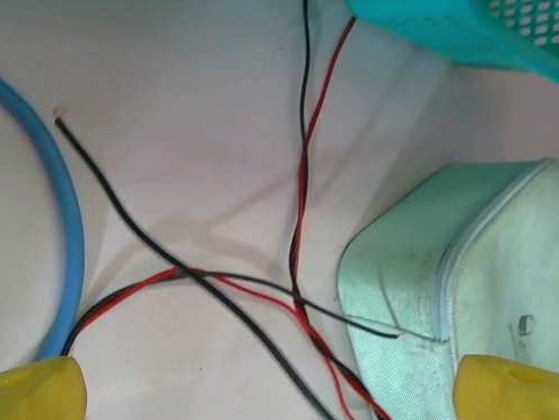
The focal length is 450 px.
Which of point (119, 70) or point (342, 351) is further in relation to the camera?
point (342, 351)

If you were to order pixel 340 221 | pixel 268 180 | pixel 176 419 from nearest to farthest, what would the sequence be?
pixel 176 419 → pixel 268 180 → pixel 340 221

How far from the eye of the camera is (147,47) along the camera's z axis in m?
0.228

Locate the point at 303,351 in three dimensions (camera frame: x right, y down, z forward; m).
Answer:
(0.017, 0.103, 0.321)

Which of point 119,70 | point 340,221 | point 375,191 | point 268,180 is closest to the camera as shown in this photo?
point 119,70

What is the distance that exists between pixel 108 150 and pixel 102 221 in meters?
0.036

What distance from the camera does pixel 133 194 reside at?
228 mm

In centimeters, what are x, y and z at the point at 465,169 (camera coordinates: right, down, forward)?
(16.6, -3.6, 40.1)

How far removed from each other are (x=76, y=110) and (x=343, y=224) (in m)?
0.206

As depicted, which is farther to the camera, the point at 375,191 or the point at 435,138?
the point at 435,138

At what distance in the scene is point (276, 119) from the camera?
11.38 inches

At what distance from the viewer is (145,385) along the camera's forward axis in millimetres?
240

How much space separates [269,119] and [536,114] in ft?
1.474

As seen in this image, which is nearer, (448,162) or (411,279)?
(411,279)

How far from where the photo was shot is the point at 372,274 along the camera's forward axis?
31.5 centimetres

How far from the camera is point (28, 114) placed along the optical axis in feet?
0.620

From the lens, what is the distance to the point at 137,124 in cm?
22.7

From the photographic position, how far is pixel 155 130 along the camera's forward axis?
0.766ft

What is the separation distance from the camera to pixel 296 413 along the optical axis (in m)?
0.321

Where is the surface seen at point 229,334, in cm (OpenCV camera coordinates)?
(-3.1, 7.8, 27.6)

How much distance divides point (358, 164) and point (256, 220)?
10.7cm

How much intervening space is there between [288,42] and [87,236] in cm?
17.6

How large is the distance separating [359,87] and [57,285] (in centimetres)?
25.1
